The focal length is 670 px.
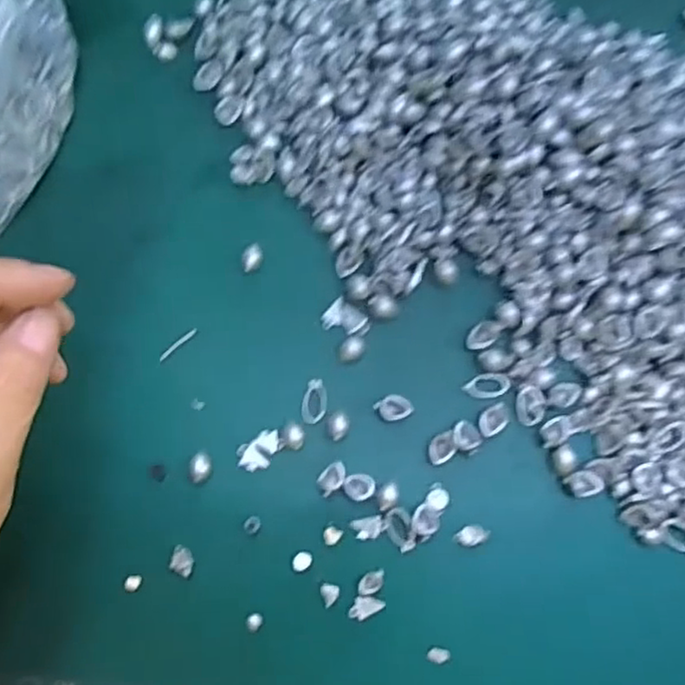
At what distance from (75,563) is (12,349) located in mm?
119

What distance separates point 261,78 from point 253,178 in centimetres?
4.8

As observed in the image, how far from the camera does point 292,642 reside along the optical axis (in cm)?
26.7

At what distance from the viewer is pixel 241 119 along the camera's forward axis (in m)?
0.319

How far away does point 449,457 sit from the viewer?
28.6cm

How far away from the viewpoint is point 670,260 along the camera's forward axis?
294 mm

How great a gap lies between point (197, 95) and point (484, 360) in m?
0.179

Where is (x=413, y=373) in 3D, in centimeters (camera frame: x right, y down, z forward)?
(2.8, 1.5, 29.7)

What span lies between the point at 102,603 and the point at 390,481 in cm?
13.2

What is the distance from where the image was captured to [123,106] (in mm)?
317

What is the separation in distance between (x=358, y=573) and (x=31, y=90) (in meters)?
0.255

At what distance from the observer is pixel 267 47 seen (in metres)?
0.320

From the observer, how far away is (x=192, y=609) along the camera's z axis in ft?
0.876

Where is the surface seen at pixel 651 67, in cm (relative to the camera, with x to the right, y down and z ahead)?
(13.1, -11.7, 32.7)

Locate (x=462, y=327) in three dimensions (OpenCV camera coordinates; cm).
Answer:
(4.9, -0.4, 30.3)

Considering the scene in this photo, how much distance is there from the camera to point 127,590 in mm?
267

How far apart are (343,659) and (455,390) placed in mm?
122

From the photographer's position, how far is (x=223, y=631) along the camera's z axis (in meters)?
0.266
